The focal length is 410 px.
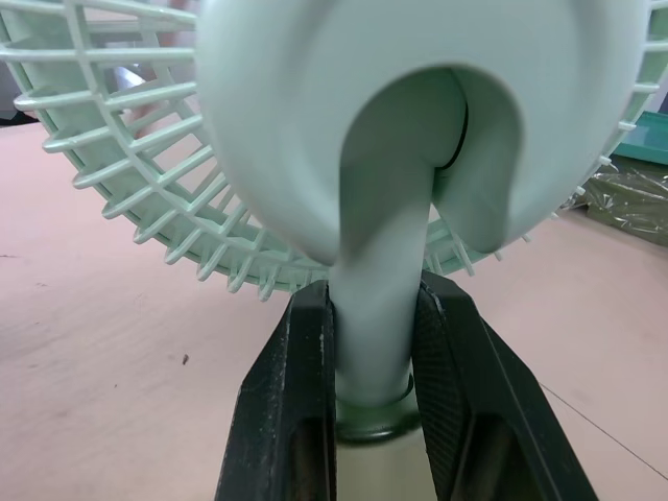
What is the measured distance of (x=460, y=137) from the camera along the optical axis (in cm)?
6.2

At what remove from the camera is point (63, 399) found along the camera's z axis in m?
0.194

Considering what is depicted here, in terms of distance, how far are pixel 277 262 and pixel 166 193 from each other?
2.9 cm

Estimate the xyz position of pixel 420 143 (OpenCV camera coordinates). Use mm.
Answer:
(13, -17, 62)

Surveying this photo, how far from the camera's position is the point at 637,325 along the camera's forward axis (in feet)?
0.854

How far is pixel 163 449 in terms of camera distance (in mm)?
177

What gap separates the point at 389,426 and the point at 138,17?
0.095 metres

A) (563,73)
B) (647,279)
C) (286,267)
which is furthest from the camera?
(647,279)

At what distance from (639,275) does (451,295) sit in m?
0.317

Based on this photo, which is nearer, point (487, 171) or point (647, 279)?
point (487, 171)

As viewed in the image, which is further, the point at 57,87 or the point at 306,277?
the point at 306,277

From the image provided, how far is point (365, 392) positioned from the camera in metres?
0.087

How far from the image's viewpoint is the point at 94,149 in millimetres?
77

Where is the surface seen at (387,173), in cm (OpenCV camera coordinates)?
(0.8, -1.2, 6.3)

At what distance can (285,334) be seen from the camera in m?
0.069

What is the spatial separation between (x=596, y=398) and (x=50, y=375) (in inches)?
11.08

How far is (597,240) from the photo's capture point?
1.159 feet

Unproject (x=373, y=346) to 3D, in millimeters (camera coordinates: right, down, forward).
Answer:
(7, 18, 81)

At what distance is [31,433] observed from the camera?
179mm

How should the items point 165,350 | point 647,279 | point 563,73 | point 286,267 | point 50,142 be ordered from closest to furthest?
point 563,73 → point 50,142 → point 286,267 → point 165,350 → point 647,279

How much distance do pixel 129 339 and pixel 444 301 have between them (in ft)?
0.679

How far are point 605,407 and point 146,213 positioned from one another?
0.232 metres

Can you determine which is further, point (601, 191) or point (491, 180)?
point (601, 191)
